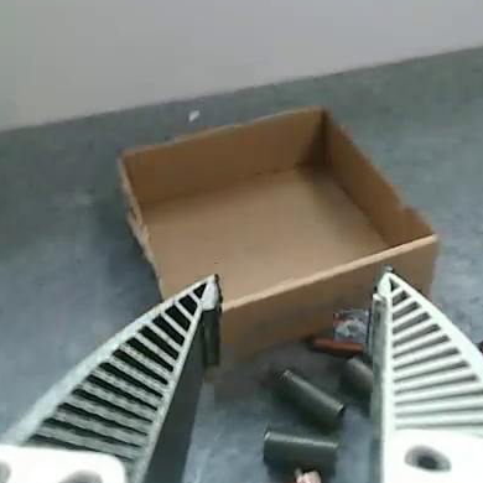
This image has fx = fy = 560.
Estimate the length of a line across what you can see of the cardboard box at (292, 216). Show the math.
True span: about 16.1 cm
Edges: (154, 266), (388, 182)
Span in the image = sqrt((388 - 154)^2 + (266 - 182)^2) = 249 px
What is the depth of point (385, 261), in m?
0.300
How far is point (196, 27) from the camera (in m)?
0.480
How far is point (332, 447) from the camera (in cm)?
26.2
